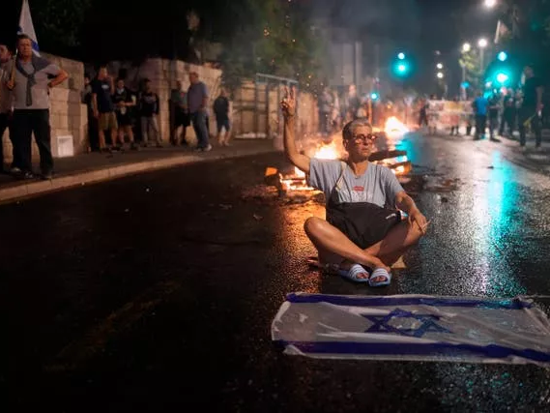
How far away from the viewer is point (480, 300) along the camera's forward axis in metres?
4.31

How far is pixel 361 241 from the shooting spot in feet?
16.7

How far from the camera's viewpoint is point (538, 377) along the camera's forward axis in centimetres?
304

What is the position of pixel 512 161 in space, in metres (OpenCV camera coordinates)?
(5.77, -1.10, 16.09)

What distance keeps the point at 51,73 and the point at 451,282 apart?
7.75m

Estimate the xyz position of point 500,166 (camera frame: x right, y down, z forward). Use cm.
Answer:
(493, -87, 1454)

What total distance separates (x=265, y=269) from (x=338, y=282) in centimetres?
71

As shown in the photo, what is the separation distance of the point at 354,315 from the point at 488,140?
23.8 meters

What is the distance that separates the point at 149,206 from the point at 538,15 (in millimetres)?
33846

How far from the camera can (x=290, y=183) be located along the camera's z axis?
1033 cm

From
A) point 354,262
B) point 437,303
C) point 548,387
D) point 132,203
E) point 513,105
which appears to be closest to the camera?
point 548,387

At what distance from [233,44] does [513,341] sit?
25093 millimetres

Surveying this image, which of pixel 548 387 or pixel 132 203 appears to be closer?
pixel 548 387

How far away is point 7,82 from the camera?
10255 millimetres

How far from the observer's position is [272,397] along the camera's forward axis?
2874 mm

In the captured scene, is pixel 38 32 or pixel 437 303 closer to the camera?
pixel 437 303

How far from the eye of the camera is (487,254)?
587 cm

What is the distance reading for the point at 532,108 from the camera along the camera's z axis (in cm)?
2142

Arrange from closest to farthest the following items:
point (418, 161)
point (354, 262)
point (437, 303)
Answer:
point (437, 303)
point (354, 262)
point (418, 161)

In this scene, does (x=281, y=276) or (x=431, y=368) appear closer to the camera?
(x=431, y=368)

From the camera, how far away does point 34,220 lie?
7794 millimetres

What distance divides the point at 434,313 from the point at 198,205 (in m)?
5.45

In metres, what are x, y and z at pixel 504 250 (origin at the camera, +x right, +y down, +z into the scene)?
(2.10, 0.40, 6.07)
